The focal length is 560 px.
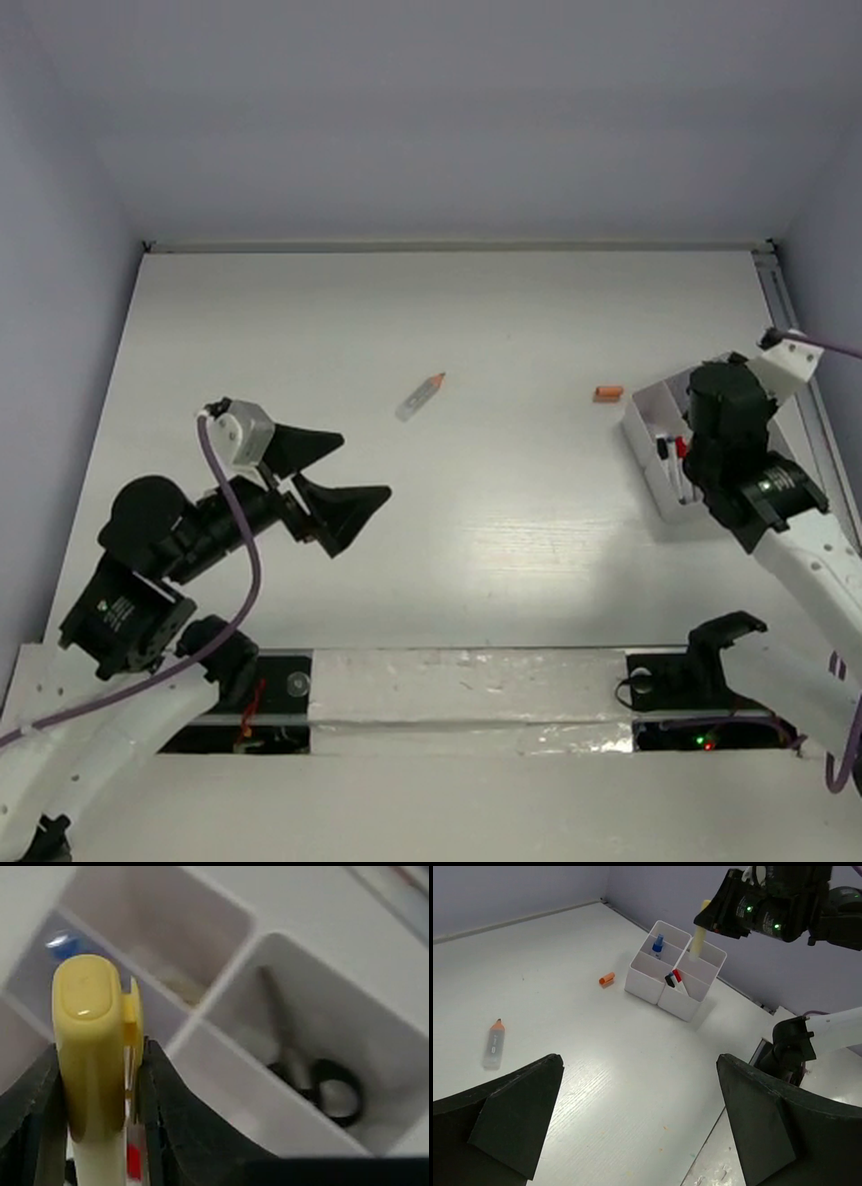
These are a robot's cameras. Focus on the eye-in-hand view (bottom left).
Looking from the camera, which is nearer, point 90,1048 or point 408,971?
point 90,1048

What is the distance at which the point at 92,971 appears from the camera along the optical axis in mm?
112

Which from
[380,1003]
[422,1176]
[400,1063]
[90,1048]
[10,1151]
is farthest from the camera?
[400,1063]

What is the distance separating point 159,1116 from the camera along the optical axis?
0.315 feet

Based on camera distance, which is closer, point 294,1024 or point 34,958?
point 34,958

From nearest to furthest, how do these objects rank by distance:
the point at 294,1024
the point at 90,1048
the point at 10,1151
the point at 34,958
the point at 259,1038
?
the point at 10,1151, the point at 90,1048, the point at 34,958, the point at 294,1024, the point at 259,1038

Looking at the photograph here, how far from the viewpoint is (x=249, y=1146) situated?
8.7 cm

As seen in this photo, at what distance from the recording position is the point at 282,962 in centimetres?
25.7

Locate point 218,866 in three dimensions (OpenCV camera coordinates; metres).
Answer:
(0.003, -0.117, 0.407)

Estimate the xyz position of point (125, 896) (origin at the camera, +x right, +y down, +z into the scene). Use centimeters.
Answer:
(-5.0, -7.4, 30.9)

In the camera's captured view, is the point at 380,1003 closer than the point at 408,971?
Yes

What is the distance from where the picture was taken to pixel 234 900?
24.8 cm

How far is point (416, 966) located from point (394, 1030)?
16.0cm

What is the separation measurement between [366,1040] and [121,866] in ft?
0.483

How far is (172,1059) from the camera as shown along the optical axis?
0.255m

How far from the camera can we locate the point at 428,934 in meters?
0.405

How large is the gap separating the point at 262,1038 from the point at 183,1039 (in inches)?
3.39

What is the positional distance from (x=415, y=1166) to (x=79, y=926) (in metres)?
0.249

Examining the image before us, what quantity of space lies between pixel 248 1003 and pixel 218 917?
0.152ft

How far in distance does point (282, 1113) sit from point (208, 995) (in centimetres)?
6.2

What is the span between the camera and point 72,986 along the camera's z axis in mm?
108

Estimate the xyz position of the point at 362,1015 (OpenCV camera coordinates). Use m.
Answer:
(0.061, -0.005, 0.248)

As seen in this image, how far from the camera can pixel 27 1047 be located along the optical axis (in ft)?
1.002
